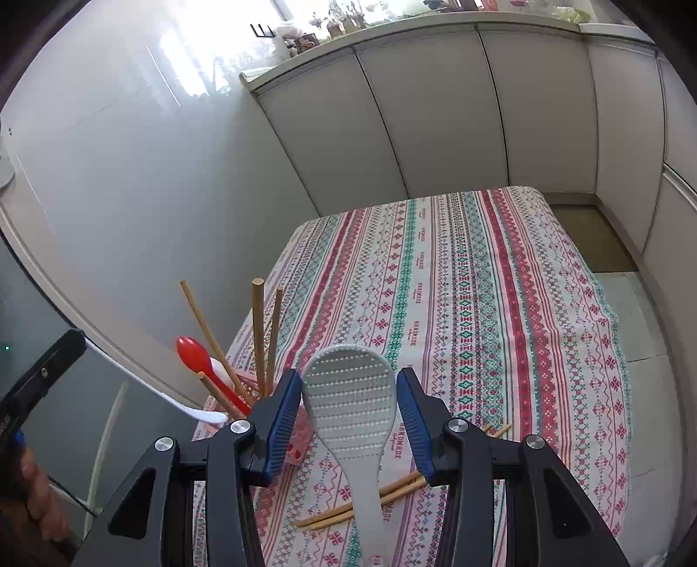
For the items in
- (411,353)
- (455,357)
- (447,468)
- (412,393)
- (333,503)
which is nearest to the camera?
(447,468)

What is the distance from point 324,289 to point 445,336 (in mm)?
235

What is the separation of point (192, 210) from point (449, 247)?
610 millimetres

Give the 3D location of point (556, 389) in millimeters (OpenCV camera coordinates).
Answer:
(227, 92, 221)

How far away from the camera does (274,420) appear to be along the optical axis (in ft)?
0.273

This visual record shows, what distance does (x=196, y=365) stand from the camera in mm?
233

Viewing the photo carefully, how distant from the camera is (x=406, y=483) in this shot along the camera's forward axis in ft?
0.743

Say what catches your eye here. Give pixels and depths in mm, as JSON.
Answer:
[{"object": "striped tablecloth", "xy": [479, 305], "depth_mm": 335}, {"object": "white wall", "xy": [131, 196], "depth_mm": 406}, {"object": "red spoon", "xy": [196, 353], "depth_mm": 234}]

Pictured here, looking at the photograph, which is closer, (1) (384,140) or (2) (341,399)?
(2) (341,399)

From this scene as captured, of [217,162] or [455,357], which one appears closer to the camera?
[455,357]

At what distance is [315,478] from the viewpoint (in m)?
0.264

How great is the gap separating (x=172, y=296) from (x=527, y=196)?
81.4 cm

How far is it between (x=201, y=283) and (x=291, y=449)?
511mm

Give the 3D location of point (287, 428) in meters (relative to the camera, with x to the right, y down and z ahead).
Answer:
(-0.023, 0.045, 0.090)

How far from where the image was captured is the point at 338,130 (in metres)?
0.820

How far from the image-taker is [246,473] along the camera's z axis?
0.207ft

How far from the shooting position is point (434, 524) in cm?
18.8

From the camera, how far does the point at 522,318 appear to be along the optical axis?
295mm
